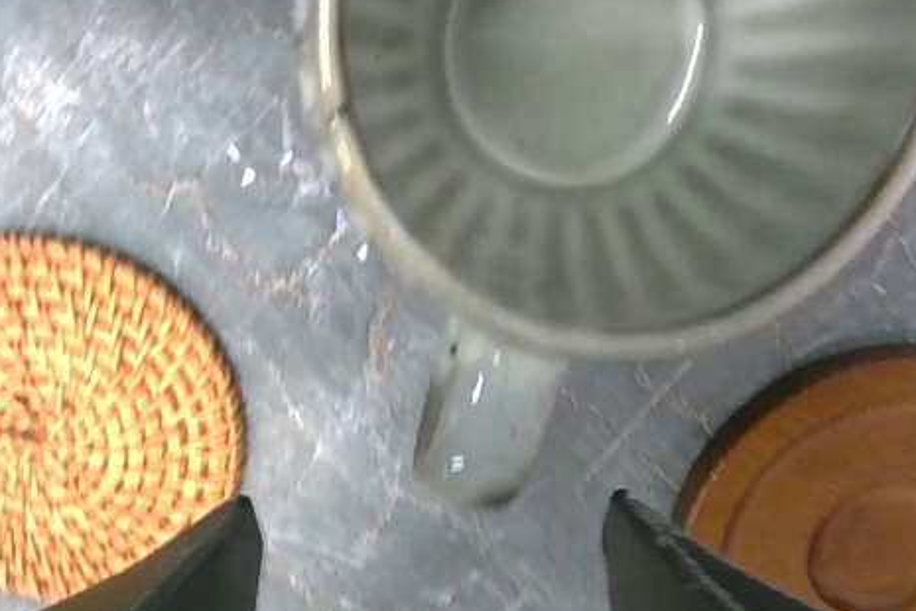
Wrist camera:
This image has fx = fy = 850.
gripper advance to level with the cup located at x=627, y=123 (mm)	82
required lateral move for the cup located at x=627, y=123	right
